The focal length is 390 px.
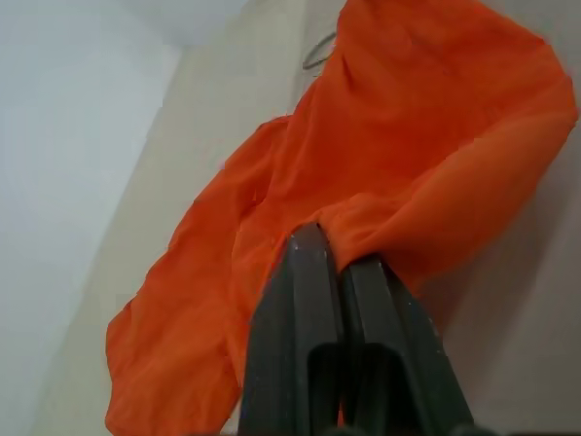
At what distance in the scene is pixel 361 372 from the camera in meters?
0.064

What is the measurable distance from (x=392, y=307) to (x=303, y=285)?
1.6 centimetres

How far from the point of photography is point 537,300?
0.213 metres

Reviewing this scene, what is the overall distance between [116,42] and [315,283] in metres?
0.997

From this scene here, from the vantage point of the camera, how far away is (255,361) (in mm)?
61

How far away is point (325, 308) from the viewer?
6.5 centimetres

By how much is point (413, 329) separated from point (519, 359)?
0.595 ft

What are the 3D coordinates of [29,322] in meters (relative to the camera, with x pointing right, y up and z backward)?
(-0.439, -0.177, -0.637)

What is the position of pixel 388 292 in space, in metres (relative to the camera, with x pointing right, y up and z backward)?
(0.017, -0.013, -0.067)

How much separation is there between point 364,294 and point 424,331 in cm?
1.2

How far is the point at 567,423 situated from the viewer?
0.181 metres

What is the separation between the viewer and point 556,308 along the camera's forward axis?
20.5 cm

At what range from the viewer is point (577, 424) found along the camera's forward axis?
0.584 feet

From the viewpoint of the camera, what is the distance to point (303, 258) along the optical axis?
0.074 m

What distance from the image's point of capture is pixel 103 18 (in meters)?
0.865

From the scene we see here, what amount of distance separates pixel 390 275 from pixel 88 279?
2.527 ft

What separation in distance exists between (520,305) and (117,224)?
2.353 ft

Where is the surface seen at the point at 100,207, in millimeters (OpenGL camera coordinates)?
(-385, 21, -774)
